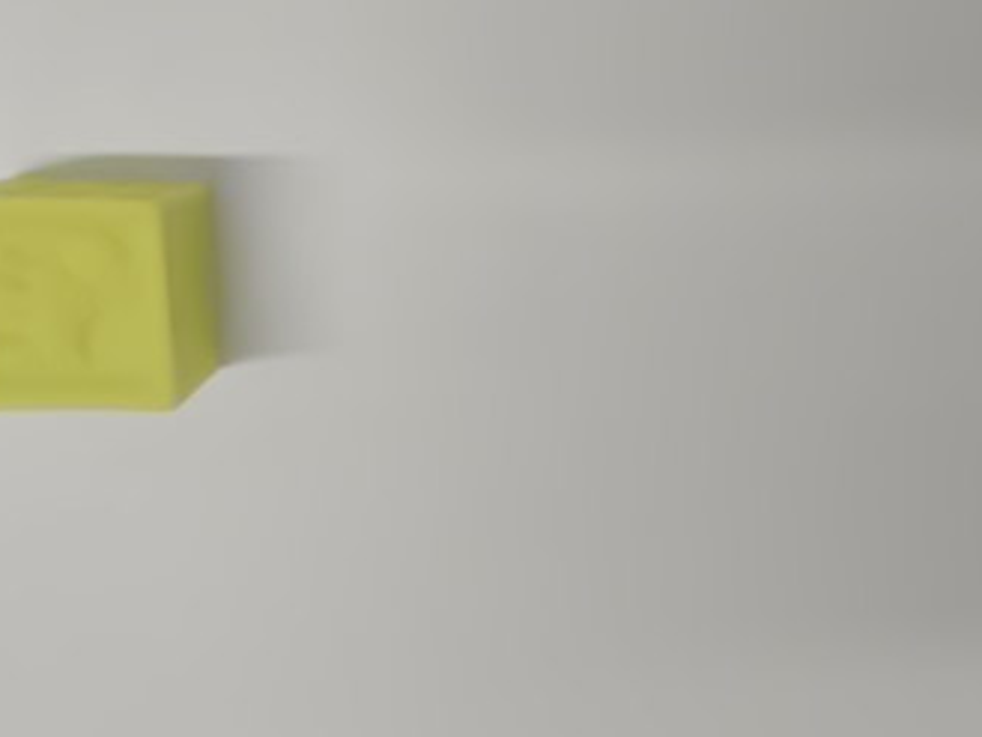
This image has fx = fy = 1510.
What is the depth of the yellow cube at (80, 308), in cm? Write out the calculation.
True span ≈ 5.7 cm
Edge pixels: (80, 183), (80, 407)
Apparent span = 407 − 183 = 224 px
Distance = focal length × true span / apparent span = 1510 × 5.7 / 224 = 38.4 cm
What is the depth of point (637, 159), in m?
0.424
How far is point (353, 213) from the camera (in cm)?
42.6
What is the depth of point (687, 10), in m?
0.413
